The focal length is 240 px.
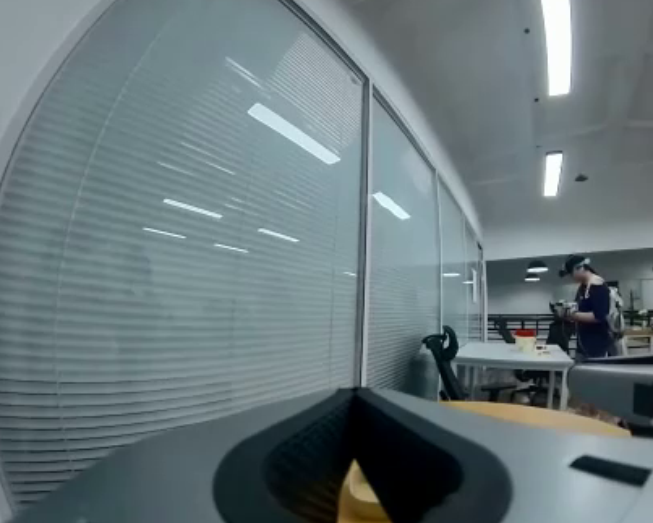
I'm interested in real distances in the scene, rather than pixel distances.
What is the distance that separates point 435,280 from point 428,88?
2.018m

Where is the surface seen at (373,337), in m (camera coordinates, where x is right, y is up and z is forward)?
(0.201, -0.331, 1.013)

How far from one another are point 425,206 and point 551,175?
242.5 centimetres

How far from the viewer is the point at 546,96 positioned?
6.231 ft

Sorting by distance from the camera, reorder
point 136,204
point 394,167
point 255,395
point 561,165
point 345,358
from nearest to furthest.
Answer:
1. point 136,204
2. point 255,395
3. point 345,358
4. point 394,167
5. point 561,165

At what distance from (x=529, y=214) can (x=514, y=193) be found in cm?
64.6

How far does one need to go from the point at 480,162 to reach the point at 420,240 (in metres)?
2.883

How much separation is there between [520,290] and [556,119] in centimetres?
447.9

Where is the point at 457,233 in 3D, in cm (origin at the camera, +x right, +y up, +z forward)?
(142.1, 31.4, 243.5)

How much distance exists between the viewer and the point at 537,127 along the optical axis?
236.7 centimetres

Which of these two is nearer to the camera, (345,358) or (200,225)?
(200,225)

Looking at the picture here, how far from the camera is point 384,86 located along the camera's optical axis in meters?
1.302

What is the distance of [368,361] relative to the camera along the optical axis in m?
0.973

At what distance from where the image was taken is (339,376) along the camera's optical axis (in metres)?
0.836

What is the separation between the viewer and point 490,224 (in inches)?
176.38

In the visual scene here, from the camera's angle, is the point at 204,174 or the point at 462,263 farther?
the point at 462,263

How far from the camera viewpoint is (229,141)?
58.5cm

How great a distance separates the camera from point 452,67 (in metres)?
1.889

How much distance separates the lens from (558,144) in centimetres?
254.1

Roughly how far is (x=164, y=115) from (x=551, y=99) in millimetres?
3715

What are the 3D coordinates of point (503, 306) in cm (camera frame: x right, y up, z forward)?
(454.7, -115.0, 532.1)

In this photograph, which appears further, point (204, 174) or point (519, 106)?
point (519, 106)

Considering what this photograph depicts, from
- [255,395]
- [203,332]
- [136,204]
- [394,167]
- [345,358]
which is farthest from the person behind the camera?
[394,167]
